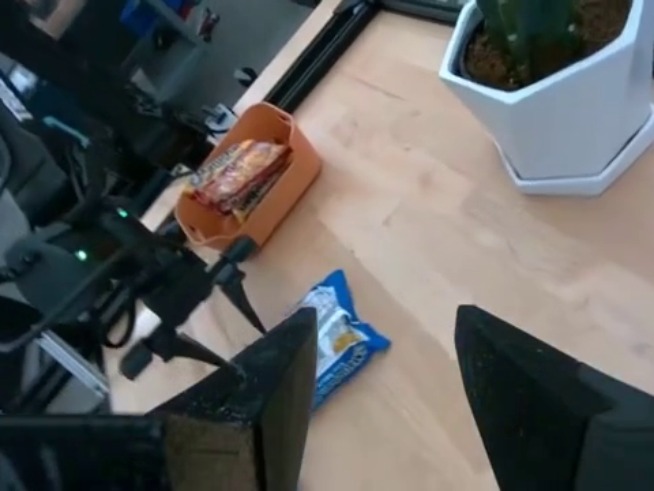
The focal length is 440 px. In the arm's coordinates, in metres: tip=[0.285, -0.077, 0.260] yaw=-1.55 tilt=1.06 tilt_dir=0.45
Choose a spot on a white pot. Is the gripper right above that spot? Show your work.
White pot: pixel (559, 94)
Spot straight below the gripper: (598, 450)
Offset right in the picture ~ 0.053 m, after correcting for the viewing angle (in raw pixels, the point is left of the landing spot)
Offset up in the picture ~ 0.191 m
Picture right, in the arm's axes = (cos(yaw), sin(yaw)) = (cos(-1.55), sin(-1.55)) = (0.021, -1.000)
Picture up, in the arm's axes = (-sin(yaw), cos(yaw)) = (1.000, 0.021)
Move = offset right * picture right + offset up * picture up = 0.053 * (0.021, -1.000) + 0.191 * (1.000, 0.021) = (0.192, -0.049) m
New position = tip + move = (0.285, -0.077) + (0.192, -0.049) = (0.477, -0.126) m
Distance to move = sqrt(0.192**2 + (-0.049)**2) = 0.198 m
Lined up (within 0.02 m)? 0.198 >= 0.02, so no
